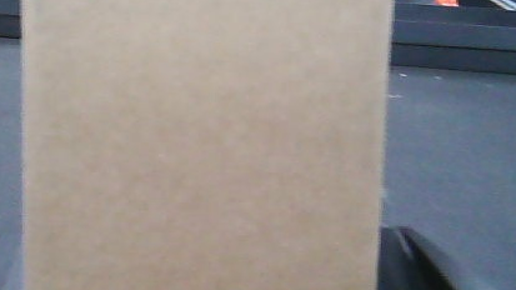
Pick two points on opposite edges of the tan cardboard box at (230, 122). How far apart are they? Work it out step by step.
Physical span: about 5.0 cm
Edge pixels: (23, 122), (384, 122)
Apparent span = 384 - 23 = 361 px
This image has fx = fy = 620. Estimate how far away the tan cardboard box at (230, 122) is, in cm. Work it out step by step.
Depth = focal length * physical span / apparent span = 620 * 5.0 / 361 = 8.6 cm
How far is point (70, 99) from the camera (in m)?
0.086
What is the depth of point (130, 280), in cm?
8.8
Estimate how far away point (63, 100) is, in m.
0.086
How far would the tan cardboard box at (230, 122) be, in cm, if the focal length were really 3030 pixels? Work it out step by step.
Depth = focal length * physical span / apparent span = 3030 * 5.0 / 361 = 42.0 cm
